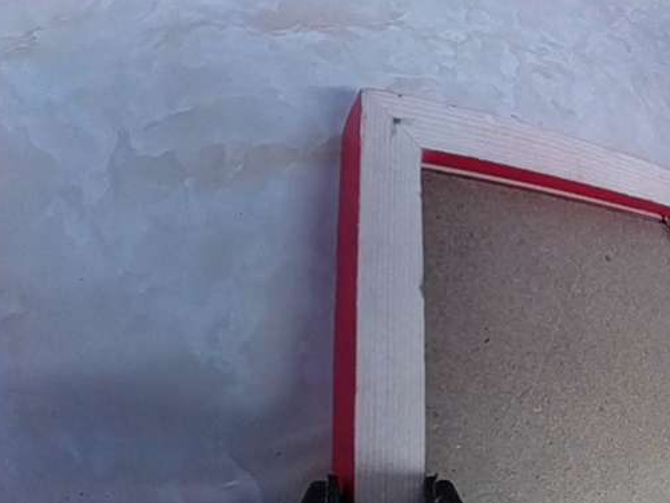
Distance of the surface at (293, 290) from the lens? 11.6 centimeters.
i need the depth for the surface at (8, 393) 9.1 centimeters.
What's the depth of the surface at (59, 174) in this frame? 11.0 centimeters.
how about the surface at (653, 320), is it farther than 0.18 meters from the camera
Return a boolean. False
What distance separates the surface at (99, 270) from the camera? 10.6 centimeters.
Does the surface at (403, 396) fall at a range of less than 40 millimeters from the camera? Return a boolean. False
